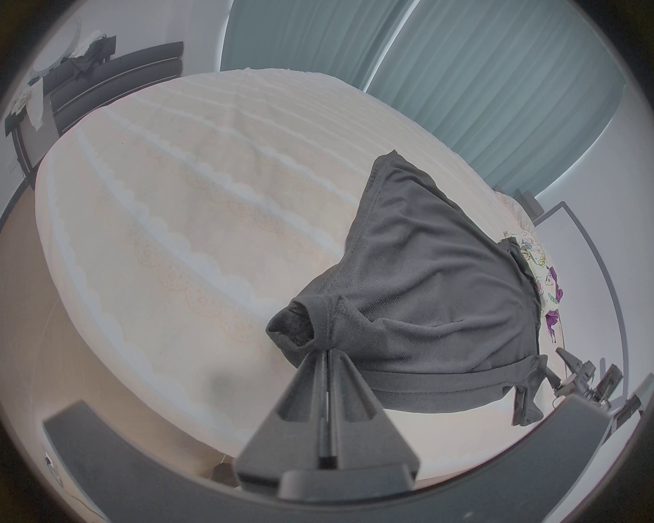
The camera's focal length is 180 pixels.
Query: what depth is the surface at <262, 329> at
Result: 10.3 cm
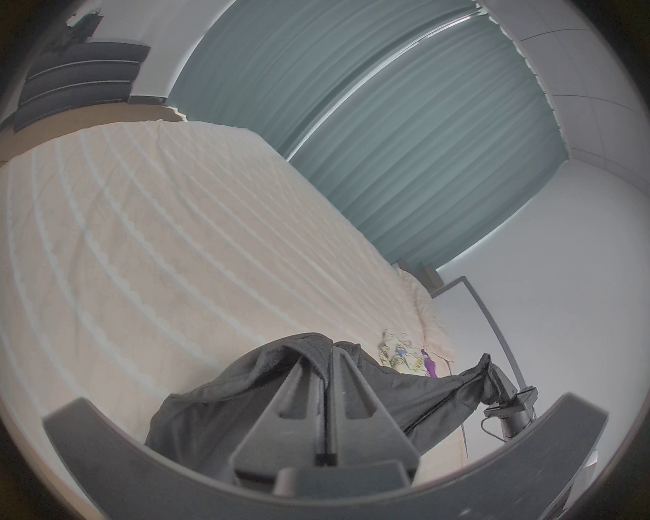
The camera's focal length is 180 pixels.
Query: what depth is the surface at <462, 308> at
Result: 115.9 cm
